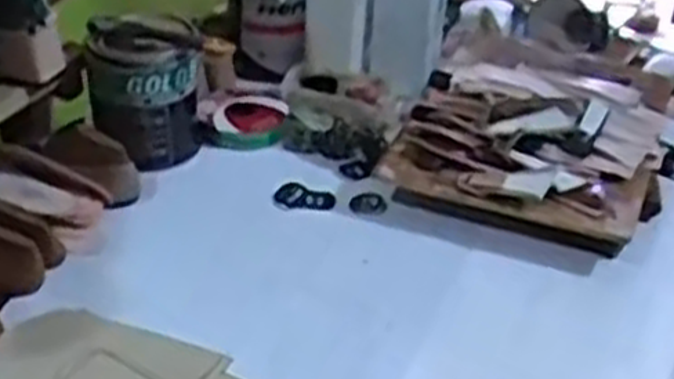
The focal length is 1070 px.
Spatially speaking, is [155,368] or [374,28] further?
[374,28]

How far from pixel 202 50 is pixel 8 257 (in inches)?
11.45

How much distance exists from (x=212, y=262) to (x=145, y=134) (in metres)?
0.165

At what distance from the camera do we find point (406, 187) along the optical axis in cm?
106.4

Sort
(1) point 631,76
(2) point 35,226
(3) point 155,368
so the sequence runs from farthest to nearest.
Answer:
(1) point 631,76 → (2) point 35,226 → (3) point 155,368

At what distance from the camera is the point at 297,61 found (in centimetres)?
127.5

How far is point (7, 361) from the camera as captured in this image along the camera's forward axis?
881mm

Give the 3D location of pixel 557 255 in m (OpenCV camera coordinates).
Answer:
(0.216, 0.064, 1.035)

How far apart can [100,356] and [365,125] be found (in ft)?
1.376

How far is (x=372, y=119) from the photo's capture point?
1.194 meters

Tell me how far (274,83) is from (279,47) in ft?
0.141

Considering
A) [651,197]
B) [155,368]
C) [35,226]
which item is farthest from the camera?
[651,197]

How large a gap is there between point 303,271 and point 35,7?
0.345m

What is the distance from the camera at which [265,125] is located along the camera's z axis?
1182mm

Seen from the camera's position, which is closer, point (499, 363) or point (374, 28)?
point (499, 363)

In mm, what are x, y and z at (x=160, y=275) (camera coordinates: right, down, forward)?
(-162, 80, 994)

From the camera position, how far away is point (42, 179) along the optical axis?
1061 mm

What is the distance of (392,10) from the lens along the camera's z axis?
4.080 feet

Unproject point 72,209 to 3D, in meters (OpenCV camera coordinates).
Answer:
(-0.254, 0.020, 1.047)

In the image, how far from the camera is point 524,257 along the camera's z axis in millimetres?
1036

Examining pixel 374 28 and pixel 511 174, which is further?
pixel 374 28

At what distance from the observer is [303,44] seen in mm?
1266

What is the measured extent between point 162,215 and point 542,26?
80.2 centimetres
